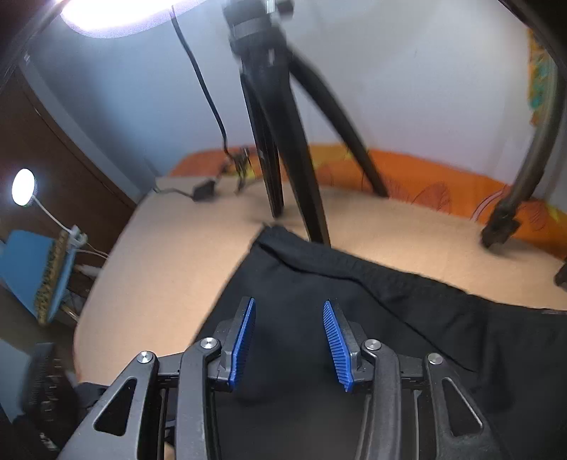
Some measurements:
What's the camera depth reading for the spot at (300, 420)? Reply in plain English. About 11.9 centimetres from the camera.
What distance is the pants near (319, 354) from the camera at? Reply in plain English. Close to 14.2 centimetres.
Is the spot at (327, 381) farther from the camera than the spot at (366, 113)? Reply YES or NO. NO
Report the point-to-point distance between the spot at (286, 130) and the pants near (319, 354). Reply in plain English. I'd say 14.8 centimetres.
